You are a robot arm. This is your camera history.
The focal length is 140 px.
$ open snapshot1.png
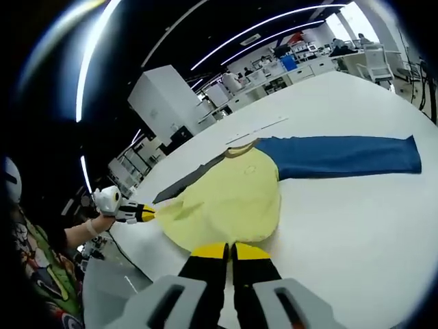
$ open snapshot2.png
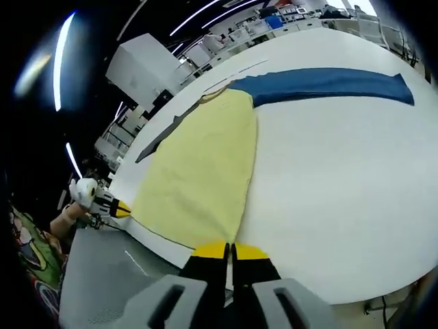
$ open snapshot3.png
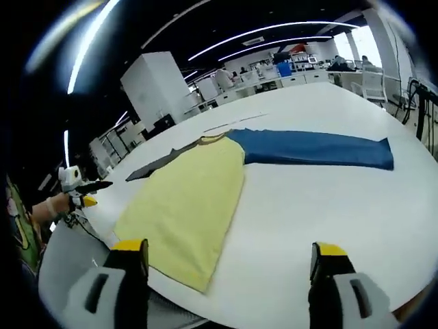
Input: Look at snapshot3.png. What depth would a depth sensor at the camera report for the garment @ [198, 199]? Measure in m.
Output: 0.25 meters.
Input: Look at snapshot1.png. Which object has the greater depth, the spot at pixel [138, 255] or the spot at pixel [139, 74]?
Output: The spot at pixel [139, 74].
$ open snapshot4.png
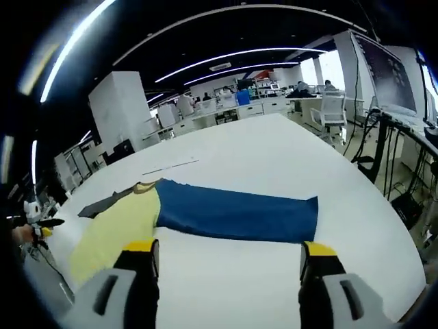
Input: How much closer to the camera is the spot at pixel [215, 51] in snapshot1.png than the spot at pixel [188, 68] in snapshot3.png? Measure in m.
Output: 0.93 meters.
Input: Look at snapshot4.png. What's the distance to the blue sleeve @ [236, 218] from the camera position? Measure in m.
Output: 0.24 meters.
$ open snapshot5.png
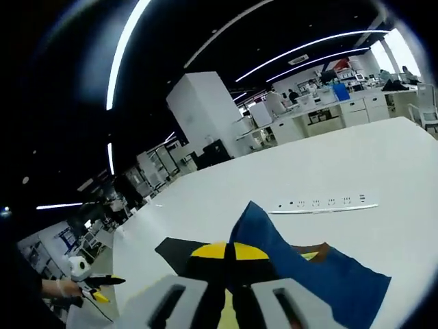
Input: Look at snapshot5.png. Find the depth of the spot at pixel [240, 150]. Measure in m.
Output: 2.78 meters.
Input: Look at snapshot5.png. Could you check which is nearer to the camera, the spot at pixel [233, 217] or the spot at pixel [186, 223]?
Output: The spot at pixel [233, 217].
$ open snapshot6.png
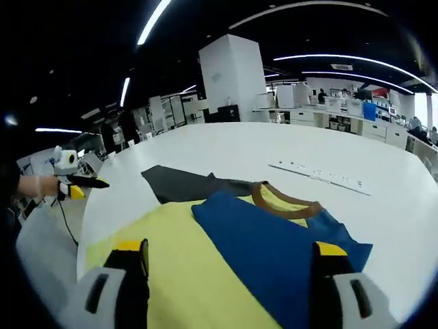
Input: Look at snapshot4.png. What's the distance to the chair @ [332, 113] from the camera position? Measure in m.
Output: 1.62 meters.
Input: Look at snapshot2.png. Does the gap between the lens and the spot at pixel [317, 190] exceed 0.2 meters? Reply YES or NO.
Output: NO.
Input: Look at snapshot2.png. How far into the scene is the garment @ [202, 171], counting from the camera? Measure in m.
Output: 0.21 meters.
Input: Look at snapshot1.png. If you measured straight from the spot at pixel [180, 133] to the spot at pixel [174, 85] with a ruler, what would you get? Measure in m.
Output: 1.20 meters.
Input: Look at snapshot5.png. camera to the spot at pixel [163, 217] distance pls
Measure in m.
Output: 0.76 meters.
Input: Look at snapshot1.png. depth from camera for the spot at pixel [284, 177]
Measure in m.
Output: 0.27 meters.
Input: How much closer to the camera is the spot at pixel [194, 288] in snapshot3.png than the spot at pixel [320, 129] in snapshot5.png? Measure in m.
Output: 3.18 meters.
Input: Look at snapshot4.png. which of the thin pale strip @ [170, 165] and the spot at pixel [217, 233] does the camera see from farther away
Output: The thin pale strip @ [170, 165].
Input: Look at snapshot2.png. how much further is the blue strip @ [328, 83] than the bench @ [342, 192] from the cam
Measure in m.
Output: 0.06 meters.
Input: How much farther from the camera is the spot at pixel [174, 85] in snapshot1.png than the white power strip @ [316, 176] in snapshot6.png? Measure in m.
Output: 2.29 meters.
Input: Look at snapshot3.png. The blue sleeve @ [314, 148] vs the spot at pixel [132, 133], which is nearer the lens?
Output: The blue sleeve @ [314, 148].
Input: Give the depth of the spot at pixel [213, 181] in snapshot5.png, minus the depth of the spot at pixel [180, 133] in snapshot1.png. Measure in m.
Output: -1.68 meters.
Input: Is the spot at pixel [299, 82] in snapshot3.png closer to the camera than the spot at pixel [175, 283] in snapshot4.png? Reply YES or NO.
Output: NO.
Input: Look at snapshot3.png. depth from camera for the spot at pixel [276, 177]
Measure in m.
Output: 0.22 meters.
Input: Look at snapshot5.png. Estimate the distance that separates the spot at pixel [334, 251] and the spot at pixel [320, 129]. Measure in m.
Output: 4.21 meters.
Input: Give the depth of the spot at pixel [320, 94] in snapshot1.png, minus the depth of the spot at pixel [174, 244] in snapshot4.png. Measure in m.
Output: 0.22 meters.
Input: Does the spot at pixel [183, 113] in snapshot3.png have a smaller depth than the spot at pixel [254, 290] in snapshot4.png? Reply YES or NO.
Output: NO.
